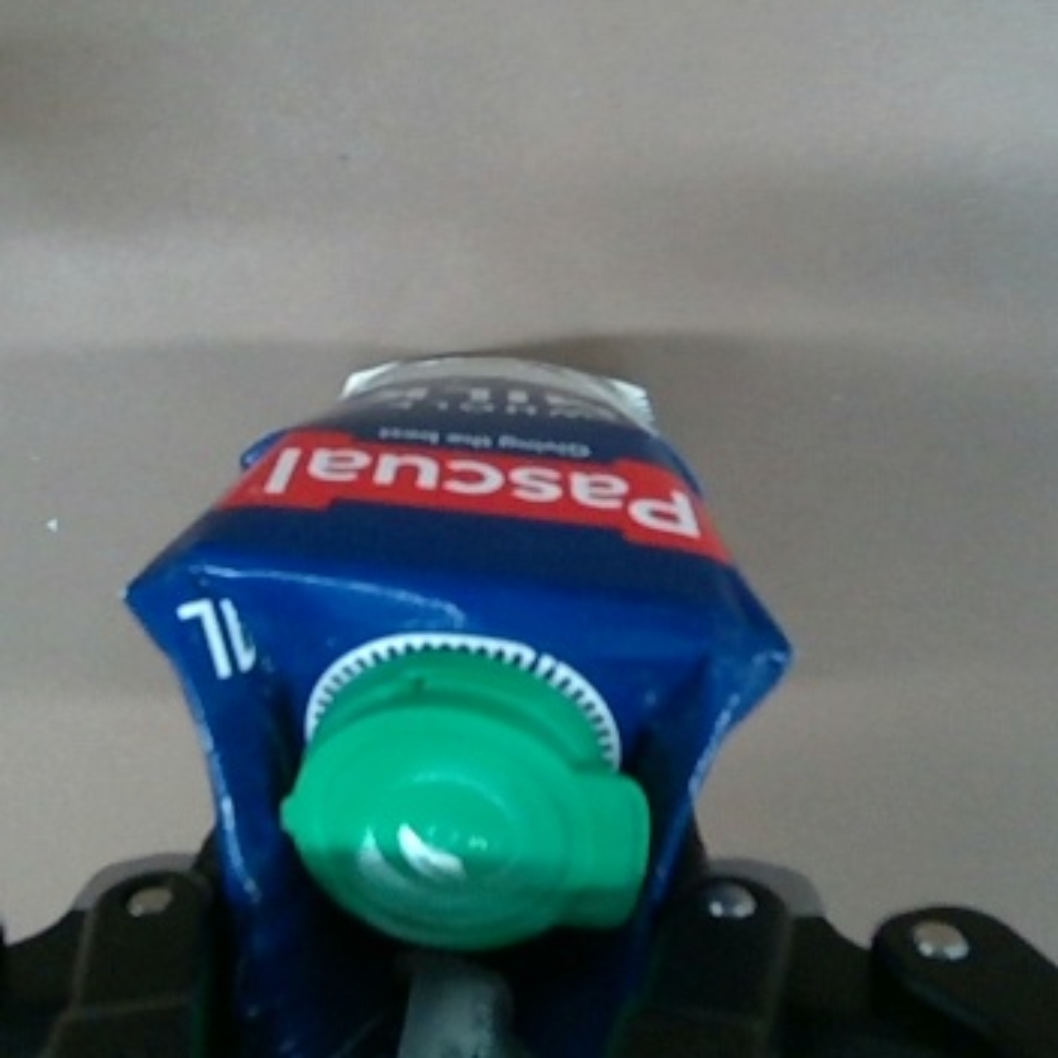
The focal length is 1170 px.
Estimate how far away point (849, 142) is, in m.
0.292
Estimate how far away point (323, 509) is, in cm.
12.6
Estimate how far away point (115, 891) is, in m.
0.118
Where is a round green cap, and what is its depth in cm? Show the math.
Pixel: (458, 810)
Edge pixels: (310, 741), (642, 881)
Size in the image = √((642 − 310)² + (881 − 741)²) = 360 px
Real size ≈ 3.5 cm
Depth = focal length × real size ÷ size in the image = 1170 × 3.5 ÷ 360 = 11.4 cm
